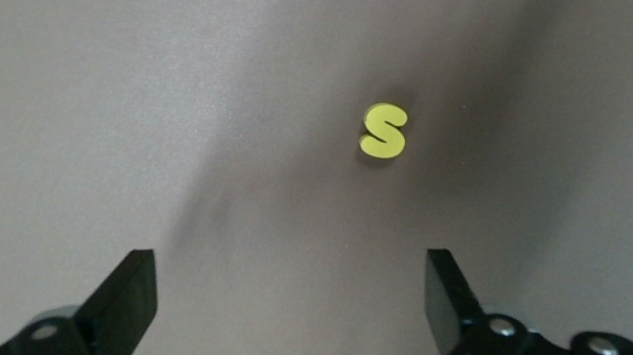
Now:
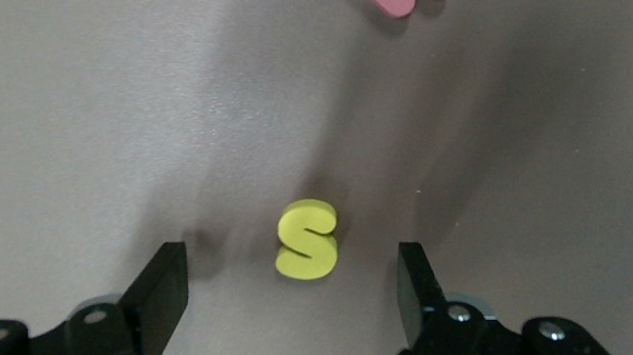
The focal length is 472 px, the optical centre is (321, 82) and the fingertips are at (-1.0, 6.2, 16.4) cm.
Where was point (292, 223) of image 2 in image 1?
[376, 116]
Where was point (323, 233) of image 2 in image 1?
[397, 125]
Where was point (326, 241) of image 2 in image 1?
[399, 131]
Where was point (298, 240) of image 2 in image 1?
[379, 129]
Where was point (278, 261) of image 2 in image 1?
[362, 142]
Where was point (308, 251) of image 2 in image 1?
[385, 137]
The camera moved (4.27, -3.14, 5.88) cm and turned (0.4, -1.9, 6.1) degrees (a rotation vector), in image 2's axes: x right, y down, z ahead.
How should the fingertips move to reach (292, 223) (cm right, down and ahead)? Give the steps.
Same point in image 1: (376, 116)
Lens distortion: small
Corrected for the turn = (376, 116) rotated by (-0.4, 1.9, -6.1) degrees = (395, 113)
Shift in y = 113 − 223 = -110 px
Pixels from centre = 113 − 82 = 31 px
Depth = (focal length × move down − pixels from centre × move ahead) / shift = (472 × (-3.14) − 31 × 5.88) / (-110) = (-1482.08 − 182.28) / (-110) = -1664.36 / (-110) = 15.1 cm
Right of the camera = (x − centre x) × depth / focal length = (292 − 321) × 15.1 / 472 = -0.9 cm
Down from the camera = (y − centre y) × depth / focal length = (223 − 82) × 15.1 / 472 = 4.5 cm
From the fingertips = (right, down, depth) − fingertips = (-0.9, 4.5, 15.1) − (-1.0, 6.2, 16.4) = (0.1, -1.7, -1.3) cm
Between the fingers? no
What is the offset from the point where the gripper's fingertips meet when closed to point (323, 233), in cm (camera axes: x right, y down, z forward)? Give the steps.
Same point in image 1: (397, 125)
Lens distortion: small
Corrected for the turn = (397, 125) rotated by (-0.4, 1.9, -6.1) degrees = (418, 119)
Shift in y = 119 − 233 = -114 px
Pixels from centre = 119 − 82 = 37 px
Depth = (focal length × move down − pixels from centre × move ahead) / shift = (472 × (-3.14) − 37 × 5.88) / (-114) = (-1482.08 − 217.56) / (-114) = -1699.64 / (-114) = 14.9 cm
Right of the camera = (x − centre x) × depth / focal length = (323 − 321) × 14.9 / 472 = 0.1 cm
Down from the camera = (y − centre y) × depth / focal length = (233 − 82) × 14.9 / 472 = 4.8 cm
From the fingertips = (right, down, depth) − fingertips = (0.1, 4.8, 14.9) − (-1.0, 6.2, 16.4) = (1.1, -1.4, -1.5) cm
Between the fingers? maybe
